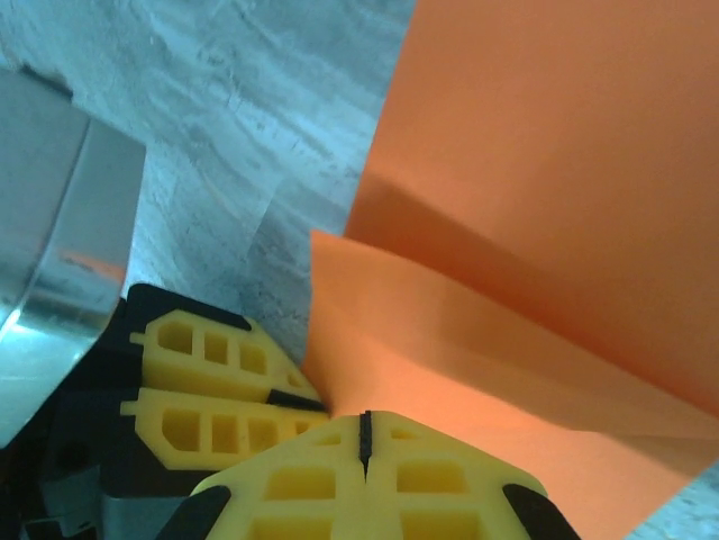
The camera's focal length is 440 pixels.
Q: How far off is the surface at 255,136 from whoever took this picture?
1. 41.2 centimeters
2. 13.6 centimeters
3. 23.6 centimeters
A: 2
Q: distance from camera to the surface at 673,324?
1. 8.3 centimeters
2. 3.8 centimeters
3. 5.6 centimeters
4. 12.1 centimeters
A: 1
Q: Depth to the surface at 297,271, please.
1. 14.0 centimeters
2. 27.4 centimeters
A: 1
Q: If I'm looking through this camera, how far away is the surface at 70,505?
1. 9.4 centimeters
2. 5.8 centimeters
A: 1
